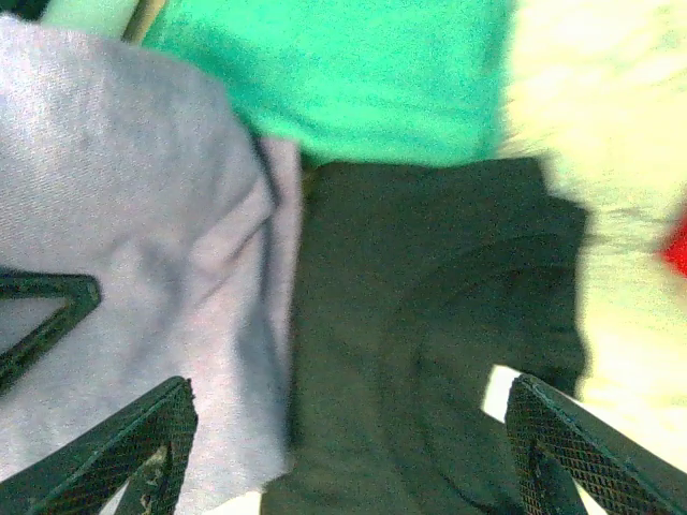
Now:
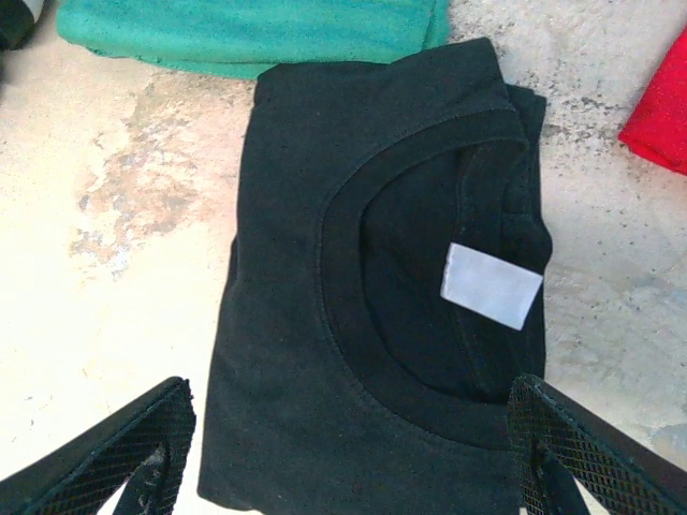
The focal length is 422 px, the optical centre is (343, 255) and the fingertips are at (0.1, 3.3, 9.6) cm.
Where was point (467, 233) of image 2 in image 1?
[513, 354]
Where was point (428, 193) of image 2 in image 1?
[480, 313]
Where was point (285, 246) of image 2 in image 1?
[347, 358]
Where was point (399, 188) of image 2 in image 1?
[454, 307]
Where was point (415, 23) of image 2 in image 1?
[469, 127]
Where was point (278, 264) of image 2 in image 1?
[340, 376]
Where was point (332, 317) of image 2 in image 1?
[389, 432]
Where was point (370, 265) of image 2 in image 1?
[426, 382]
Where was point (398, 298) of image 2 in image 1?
[449, 416]
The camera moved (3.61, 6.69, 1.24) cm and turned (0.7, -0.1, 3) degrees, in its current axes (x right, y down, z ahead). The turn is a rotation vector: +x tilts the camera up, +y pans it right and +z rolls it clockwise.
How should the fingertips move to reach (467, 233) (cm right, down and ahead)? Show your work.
In image 1: (513, 354)
Lens distortion: small
With the camera's turn undone = (513, 354) rotated by (-0.7, 0.1, -3) degrees = (519, 350)
Shift in y = 350 - 233 = 117 px
Pixels from centre = 350 - 255 = 95 px
Depth = (focal length * move down - pixels from centre * move ahead) / shift = (422 * 6.69 - 95 * 1.24) / 117 = (2823.18 - 117.8) / 117 = 2705.38 / 117 = 23.1 cm
Right of the camera = (x - centre x) * depth / focal length = (467 - 343) * 23.1 / 422 = 6.8 cm
Down from the camera = (y - centre y) * depth / focal length = (233 - 255) * 23.1 / 422 = -1.2 cm
Offset = (right, down, depth) - fingertips = (6.8, -1.2, 23.1) - (0.1, 3.3, 9.6) = (6.7, -4.5, 13.5) cm
Would the fingertips close on that exact spot? no
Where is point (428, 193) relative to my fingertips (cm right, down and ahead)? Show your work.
In image 1: (480, 313)
Lens distortion: small
With the camera's turn undone = (480, 313) rotated by (-0.7, 0.1, -3) degrees = (484, 311)
Shift in y = 311 - 193 = 118 px
Pixels from centre = 311 - 255 = 56 px
Depth = (focal length * move down - pixels from centre * move ahead) / shift = (422 * 6.69 - 56 * 1.24) / 118 = (2823.18 - 69.44) / 118 = 2753.74 / 118 = 23.3 cm
Right of the camera = (x - centre x) * depth / focal length = (428 - 343) * 23.3 / 422 = 4.7 cm
Down from the camera = (y - centre y) * depth / focal length = (193 - 255) * 23.3 / 422 = -3.4 cm
Offset = (right, down, depth) - fingertips = (4.7, -3.4, 23.3) - (0.1, 3.3, 9.6) = (4.6, -6.7, 13.7) cm
Would the fingertips close on that exact spot? no
